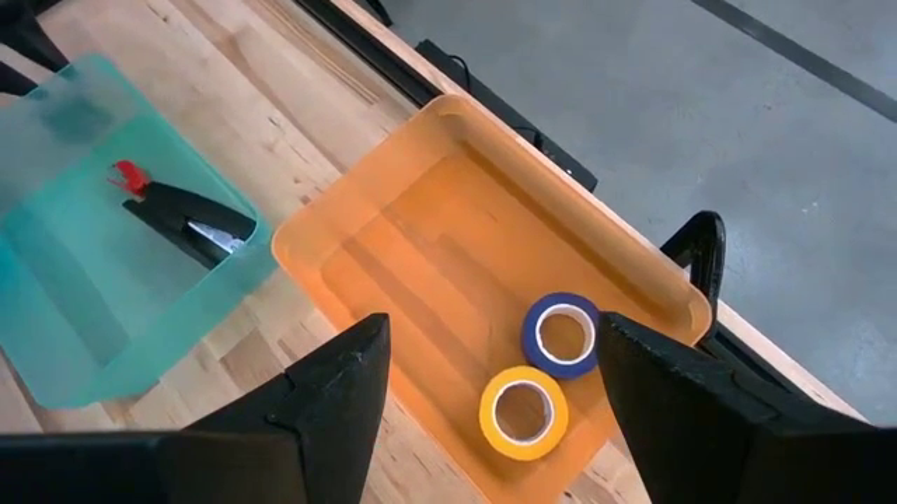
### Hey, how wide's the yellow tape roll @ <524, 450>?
Looks like 60 mm.

